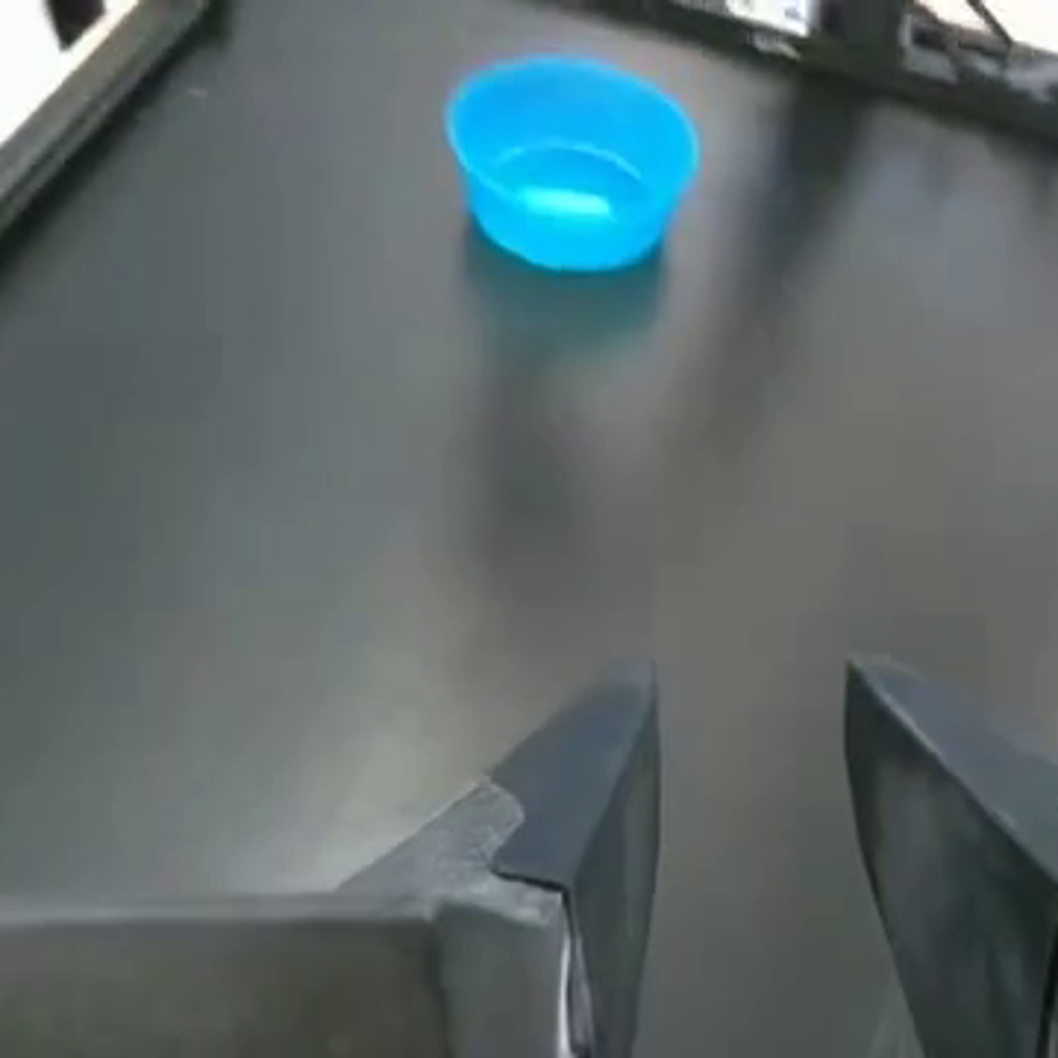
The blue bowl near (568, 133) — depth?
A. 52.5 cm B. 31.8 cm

A

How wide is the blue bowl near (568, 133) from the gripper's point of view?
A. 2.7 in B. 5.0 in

B

